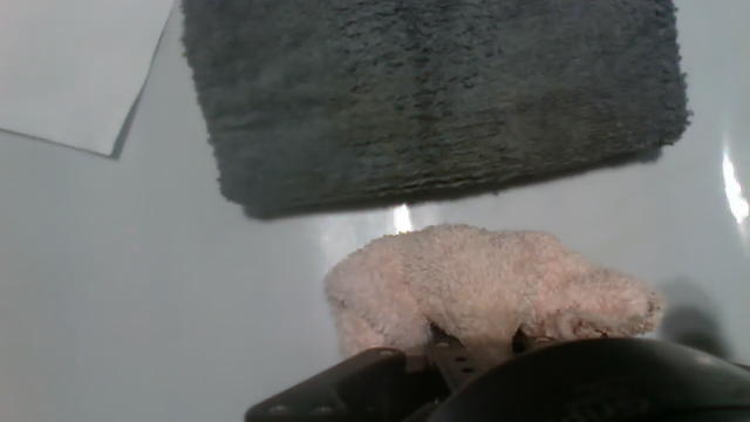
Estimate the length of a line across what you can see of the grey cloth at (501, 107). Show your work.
Real span ≈ 18.9 cm
Endpoints: (202, 107), (686, 107)
Apparent span = 686 − 202 = 484 px
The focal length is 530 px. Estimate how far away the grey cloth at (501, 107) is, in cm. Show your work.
Depth = focal length × real span ÷ apparent span = 530 × 18.9 ÷ 484 = 20.7 cm
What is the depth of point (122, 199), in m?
0.25
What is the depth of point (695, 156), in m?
0.24
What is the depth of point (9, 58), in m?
0.26
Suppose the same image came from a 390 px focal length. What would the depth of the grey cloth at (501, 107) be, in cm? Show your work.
Depth = focal length × real span ÷ apparent span = 390 × 18.9 ÷ 484 = 15.2 cm
